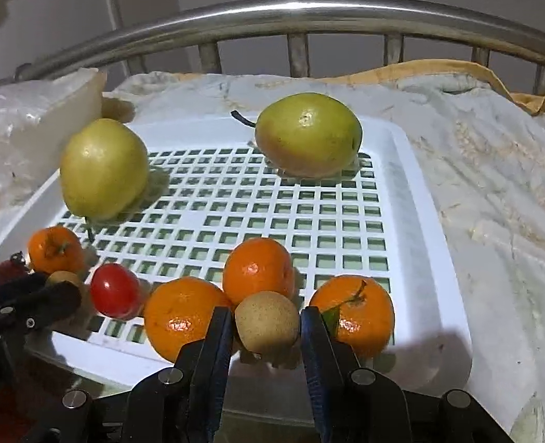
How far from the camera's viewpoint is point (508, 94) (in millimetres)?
338

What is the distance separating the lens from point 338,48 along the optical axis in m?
1.226

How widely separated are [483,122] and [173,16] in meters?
0.458

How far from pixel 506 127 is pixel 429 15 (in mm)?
191

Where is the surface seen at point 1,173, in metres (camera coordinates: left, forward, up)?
(0.278, 0.239, 0.053)

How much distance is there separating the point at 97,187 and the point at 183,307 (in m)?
0.122

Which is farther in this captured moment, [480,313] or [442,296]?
[480,313]

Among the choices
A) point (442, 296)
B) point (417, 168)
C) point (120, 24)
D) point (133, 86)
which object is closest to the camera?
point (442, 296)

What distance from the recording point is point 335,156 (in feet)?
0.699

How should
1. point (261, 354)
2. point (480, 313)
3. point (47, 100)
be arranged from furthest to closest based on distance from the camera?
point (47, 100), point (480, 313), point (261, 354)

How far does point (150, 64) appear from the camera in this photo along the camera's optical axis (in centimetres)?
47.6

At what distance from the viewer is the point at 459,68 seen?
36.5 cm

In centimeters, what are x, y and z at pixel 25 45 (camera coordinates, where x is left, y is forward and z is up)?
(62.6, 54.1, 46.4)

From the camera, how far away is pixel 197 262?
0.622ft

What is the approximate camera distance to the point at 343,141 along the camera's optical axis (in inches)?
8.26

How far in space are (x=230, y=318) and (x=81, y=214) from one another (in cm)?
16.0

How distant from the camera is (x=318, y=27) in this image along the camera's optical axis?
1.268 ft

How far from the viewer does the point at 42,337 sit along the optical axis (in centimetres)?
12.1

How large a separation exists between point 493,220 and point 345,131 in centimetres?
13.0

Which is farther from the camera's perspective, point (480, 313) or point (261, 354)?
point (480, 313)

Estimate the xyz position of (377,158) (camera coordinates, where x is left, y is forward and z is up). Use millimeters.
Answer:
(-91, 263, 55)

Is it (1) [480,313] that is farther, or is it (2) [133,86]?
(2) [133,86]

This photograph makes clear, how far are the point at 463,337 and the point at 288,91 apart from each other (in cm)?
35.0
